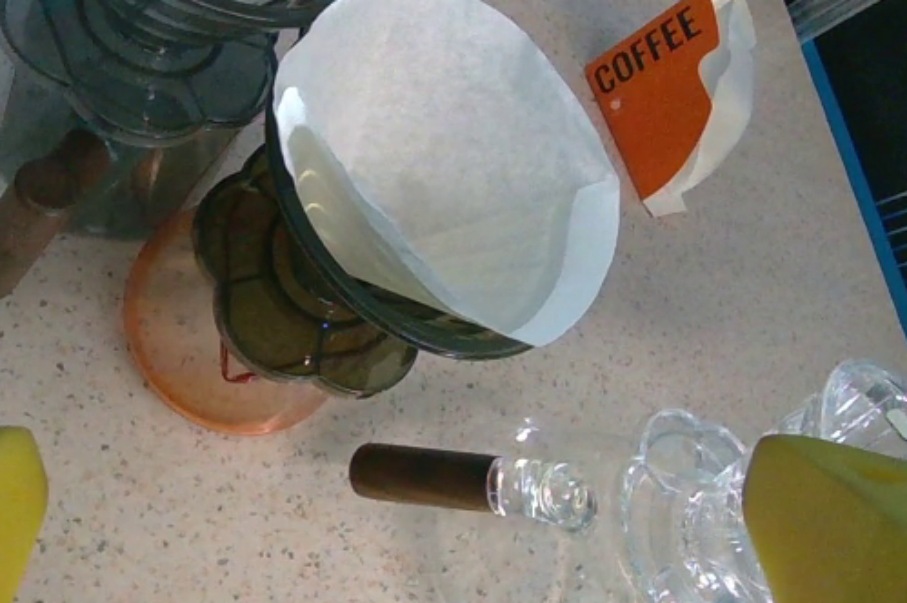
> If this photo were rotated a quarter turn clockwise, which part would the brown dripper at (300, 287) end up in, bottom or top?
Top.
> Which way must the camera pan, right or left, for the grey dripper at (129, 69) to arrive at the middle of the frame?
Left.
> If the brown dripper at (300, 287) were packed so it is in the same image column as the grey dripper at (129, 69), would that mean pushing it left?
Yes.
